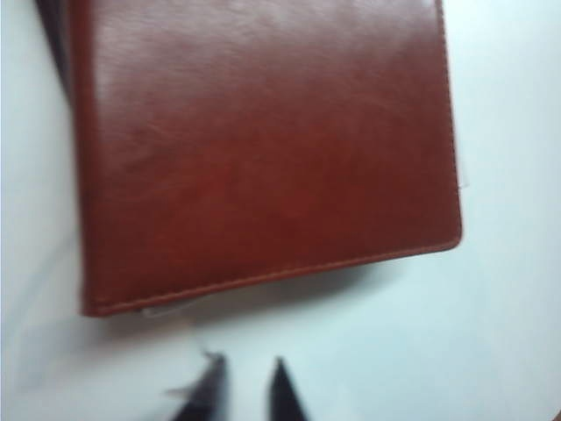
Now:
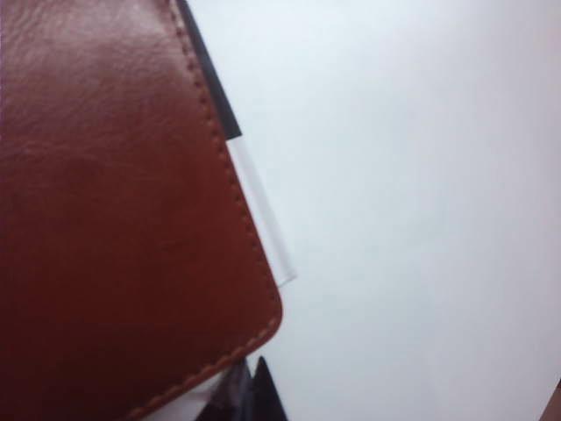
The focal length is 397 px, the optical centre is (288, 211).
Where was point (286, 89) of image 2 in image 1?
[454, 68]
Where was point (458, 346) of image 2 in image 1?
[548, 280]
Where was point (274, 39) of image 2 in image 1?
[449, 33]
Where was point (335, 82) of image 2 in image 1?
[483, 67]
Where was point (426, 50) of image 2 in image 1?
[543, 51]
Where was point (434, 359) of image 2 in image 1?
[531, 283]
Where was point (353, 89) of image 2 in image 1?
[494, 73]
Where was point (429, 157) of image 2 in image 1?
[540, 133]
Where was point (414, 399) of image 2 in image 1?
[516, 306]
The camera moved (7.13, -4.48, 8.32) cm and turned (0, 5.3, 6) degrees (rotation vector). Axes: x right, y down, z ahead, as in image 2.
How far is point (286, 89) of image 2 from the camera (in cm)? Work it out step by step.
Same point in image 1: (454, 68)
Lens distortion: small
With the camera's turn undone = (454, 68) rotated by (0, -5.3, -6) degrees = (397, 58)
Parallax in x = 397 - 286 = 111 px
Pixels from centre = 397 - 288 = 109 px
Depth = (focal length × move right - pixels from centre × move ahead) / parallax = (397 × 7.13 - 109 × 8.32) / 111 = (2830.61 - 906.88) / 111 = 1923.73 / 111 = 17.3 cm
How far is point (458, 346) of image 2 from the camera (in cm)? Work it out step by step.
Same point in image 1: (548, 280)
Lens distortion: small
With the camera's turn undone = (548, 280) rotated by (0, -5.3, -6) degrees = (504, 252)
Parallax in y = 252 - 346 = -94 px
Pixels from centre = 252 - 211 = 41 px
Depth = (focal length × move down - pixels from centre × move ahead) / parallax = (397 × (-4.48) - 41 × 8.32) / (-94) = (-1778.56 - 341.12) / (-94) = -2119.68 / (-94) = 22.5 cm
